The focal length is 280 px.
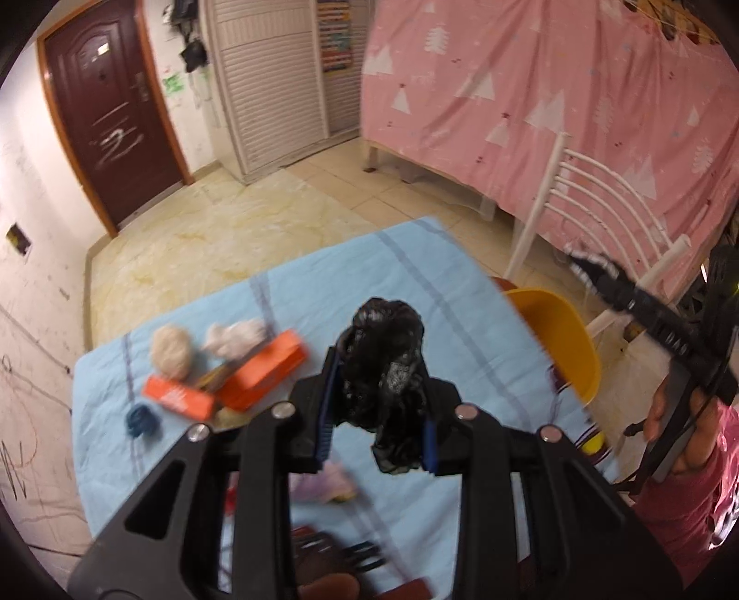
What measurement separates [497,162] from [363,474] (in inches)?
53.33

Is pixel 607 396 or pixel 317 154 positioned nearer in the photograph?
pixel 607 396

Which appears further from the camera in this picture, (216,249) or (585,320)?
(216,249)

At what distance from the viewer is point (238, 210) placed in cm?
164.8

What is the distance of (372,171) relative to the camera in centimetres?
186.8

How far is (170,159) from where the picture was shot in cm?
170.0

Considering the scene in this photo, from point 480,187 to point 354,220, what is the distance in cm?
69.4

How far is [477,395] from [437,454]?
0.192 metres

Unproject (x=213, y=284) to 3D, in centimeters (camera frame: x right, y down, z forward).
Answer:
(-82.3, -4.0, 129.1)

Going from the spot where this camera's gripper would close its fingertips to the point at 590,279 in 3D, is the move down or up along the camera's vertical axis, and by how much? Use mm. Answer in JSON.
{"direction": "up", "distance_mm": 46}

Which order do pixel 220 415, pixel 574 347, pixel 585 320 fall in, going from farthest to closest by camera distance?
pixel 585 320, pixel 574 347, pixel 220 415

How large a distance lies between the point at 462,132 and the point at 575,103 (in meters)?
0.592

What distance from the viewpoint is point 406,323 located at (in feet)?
0.339

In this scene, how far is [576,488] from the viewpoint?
46 millimetres

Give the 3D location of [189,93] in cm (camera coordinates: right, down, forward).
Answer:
(-142.5, -152.8, 143.4)

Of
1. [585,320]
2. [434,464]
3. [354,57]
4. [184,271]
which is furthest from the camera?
[354,57]

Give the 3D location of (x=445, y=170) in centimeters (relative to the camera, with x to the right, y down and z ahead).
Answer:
(37.7, -64.4, 138.5)

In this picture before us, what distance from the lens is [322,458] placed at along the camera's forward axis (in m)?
0.068

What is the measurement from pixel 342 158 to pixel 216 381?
209.9 cm

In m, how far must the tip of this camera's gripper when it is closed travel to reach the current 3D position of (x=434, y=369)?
0.139

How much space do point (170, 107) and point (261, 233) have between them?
142.5 centimetres

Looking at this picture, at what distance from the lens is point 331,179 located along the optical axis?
180.9 centimetres

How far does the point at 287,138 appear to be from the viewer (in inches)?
71.86

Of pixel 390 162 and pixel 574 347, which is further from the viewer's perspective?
pixel 390 162

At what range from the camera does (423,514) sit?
0.555ft

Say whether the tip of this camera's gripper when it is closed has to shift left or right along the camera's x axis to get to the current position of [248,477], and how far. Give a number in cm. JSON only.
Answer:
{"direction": "left", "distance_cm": 2.9}

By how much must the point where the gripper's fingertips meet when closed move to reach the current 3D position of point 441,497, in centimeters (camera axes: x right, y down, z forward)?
(5.3, 12.8, 4.7)
